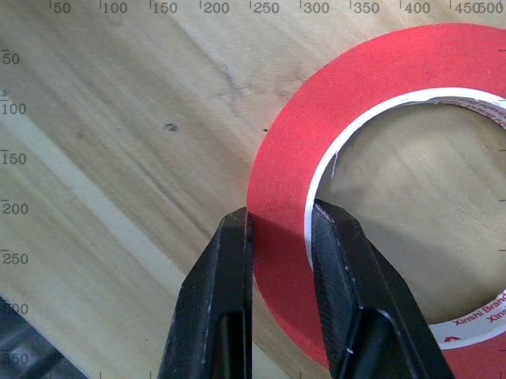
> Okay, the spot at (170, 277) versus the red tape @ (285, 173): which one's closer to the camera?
the red tape @ (285, 173)
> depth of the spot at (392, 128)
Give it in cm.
10.2 centimetres
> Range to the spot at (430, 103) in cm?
9.8 centimetres
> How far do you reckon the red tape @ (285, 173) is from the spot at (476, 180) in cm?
6.5 centimetres
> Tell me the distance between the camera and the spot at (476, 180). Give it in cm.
10.2 centimetres
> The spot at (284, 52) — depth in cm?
10.5 centimetres
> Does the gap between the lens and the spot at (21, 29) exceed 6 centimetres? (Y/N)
Y
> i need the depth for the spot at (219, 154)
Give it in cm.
11.0 centimetres
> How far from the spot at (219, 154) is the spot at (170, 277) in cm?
4.9 centimetres
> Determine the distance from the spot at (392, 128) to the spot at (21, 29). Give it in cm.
13.1 centimetres
